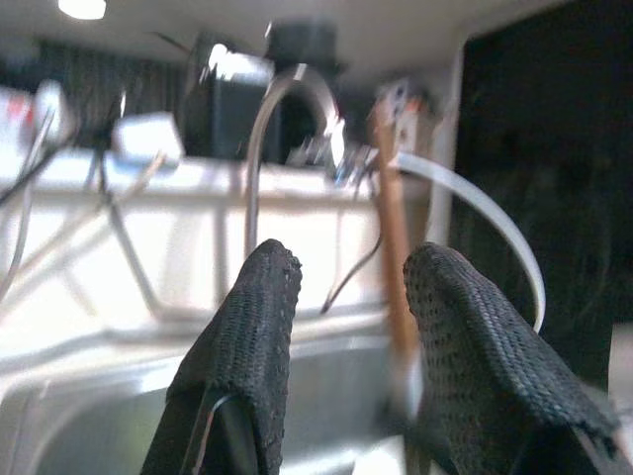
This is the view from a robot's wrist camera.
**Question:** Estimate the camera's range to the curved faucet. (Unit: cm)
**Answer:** 49.1

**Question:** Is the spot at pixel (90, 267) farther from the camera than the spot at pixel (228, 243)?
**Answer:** no

